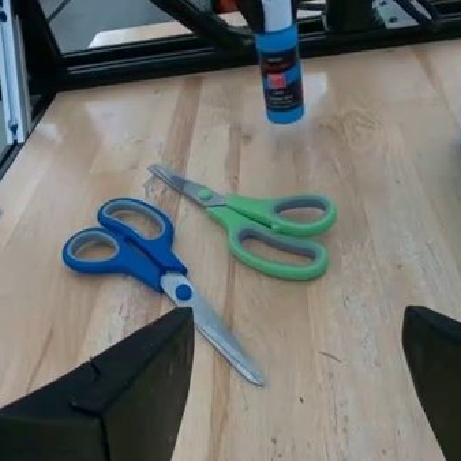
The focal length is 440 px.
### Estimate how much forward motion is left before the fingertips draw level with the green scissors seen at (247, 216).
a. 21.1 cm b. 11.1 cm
a

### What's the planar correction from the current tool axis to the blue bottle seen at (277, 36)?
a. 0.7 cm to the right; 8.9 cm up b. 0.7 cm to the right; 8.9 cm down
a

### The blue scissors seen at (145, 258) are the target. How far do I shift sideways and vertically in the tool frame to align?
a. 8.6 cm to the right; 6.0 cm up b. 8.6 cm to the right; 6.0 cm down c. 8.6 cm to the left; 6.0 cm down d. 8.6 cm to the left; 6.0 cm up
c

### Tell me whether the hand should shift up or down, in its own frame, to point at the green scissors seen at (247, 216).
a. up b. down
b

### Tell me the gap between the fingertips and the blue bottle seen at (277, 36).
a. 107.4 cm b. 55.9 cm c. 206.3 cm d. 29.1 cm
d

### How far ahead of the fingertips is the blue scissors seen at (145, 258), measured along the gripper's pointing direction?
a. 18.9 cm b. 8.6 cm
a

